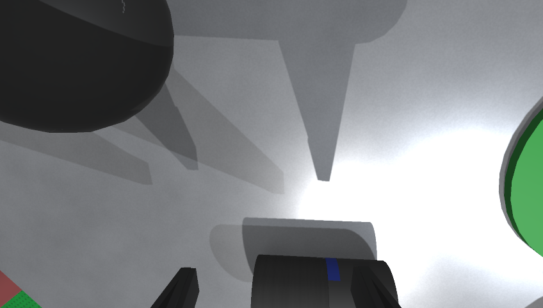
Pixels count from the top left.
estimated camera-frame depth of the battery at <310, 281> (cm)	11.6
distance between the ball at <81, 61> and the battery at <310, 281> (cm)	11.2
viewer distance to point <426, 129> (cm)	11.5
